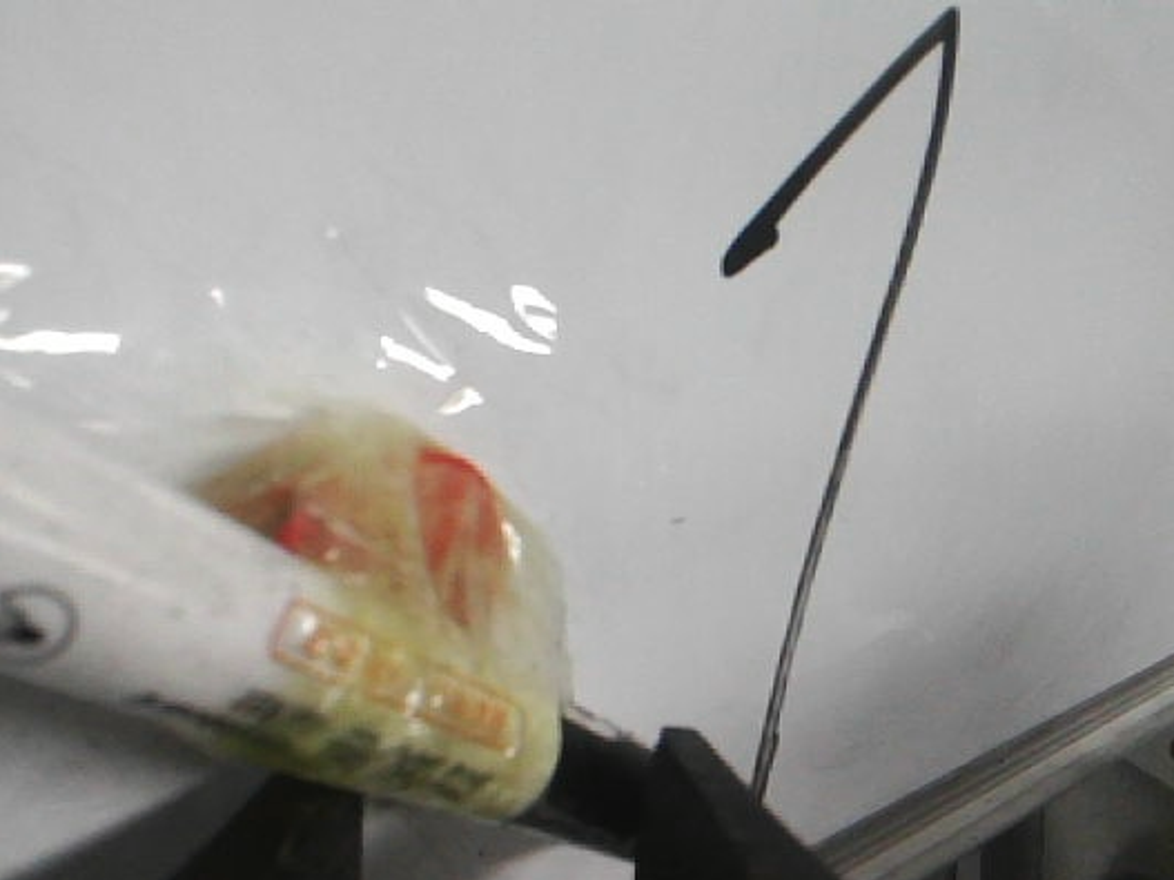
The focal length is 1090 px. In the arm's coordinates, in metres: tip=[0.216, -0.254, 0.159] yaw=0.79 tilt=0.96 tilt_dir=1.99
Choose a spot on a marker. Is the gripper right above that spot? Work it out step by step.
Marker: at (186, 611)
Spot straight below the gripper: (494, 802)
Offset right in the image ~ -0.043 m
Offset up in the image ~ -0.001 m
Image right, in the arm's axes = (cos(yaw), sin(yaw)) = (cos(0.79), sin(0.79)) = (0.704, 0.710)
Image up, in the arm's axes = (-sin(yaw), cos(yaw)) = (-0.710, 0.704)
Move = offset right * image right + offset up * image up = -0.043 * (0.704, 0.710) + (-0.001) * (-0.710, 0.704) = (-0.030, -0.031) m
Goal = tip + move = (0.216, -0.254) + (-0.030, -0.031) = (0.186, -0.285) m
Length of the move = sqrt((-0.030)**2 + (-0.031)**2) = 0.043 m
Lined up (within 0.02 m)? 0.043 >= 0.02, so no
